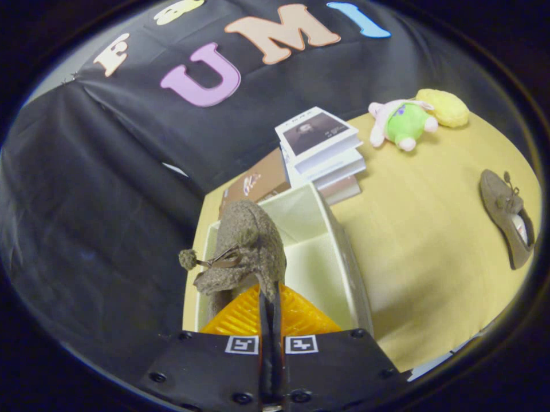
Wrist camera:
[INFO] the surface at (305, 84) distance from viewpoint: 58 cm.
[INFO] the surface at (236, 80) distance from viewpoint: 56 cm.
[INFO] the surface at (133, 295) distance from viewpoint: 43 cm.
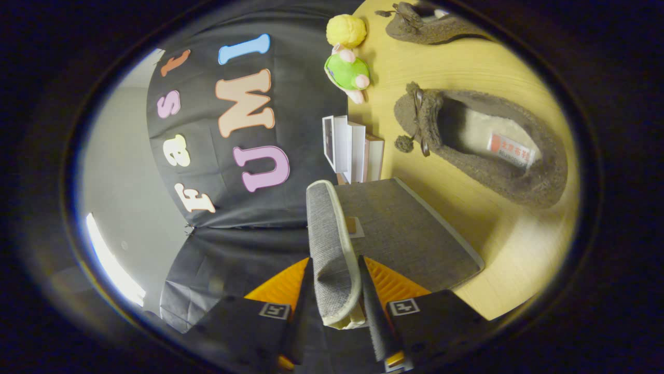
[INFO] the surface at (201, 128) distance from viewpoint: 67 cm.
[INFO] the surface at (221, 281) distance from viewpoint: 68 cm.
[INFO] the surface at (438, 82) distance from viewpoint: 17 cm.
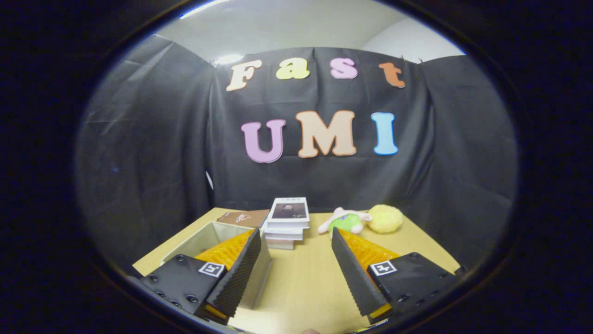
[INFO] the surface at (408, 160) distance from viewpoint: 84 cm.
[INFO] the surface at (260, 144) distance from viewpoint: 96 cm.
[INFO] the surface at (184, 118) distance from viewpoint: 72 cm.
